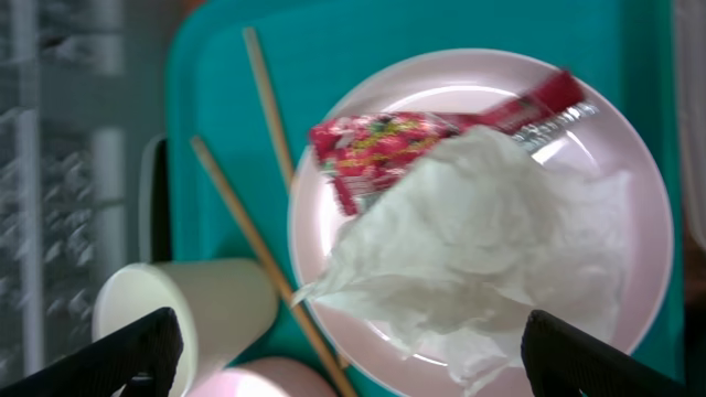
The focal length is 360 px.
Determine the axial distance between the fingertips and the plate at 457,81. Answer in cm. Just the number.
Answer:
12.3
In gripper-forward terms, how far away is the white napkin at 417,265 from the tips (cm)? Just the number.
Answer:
7.1
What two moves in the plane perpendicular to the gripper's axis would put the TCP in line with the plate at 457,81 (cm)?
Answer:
5.5 right, then 4.9 up
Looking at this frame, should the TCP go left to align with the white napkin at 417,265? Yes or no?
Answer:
no
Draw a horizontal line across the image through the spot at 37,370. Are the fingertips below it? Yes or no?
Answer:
no
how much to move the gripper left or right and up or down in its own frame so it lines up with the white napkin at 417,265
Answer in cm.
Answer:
3.2 right, then 3.0 down
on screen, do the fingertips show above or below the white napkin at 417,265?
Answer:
below
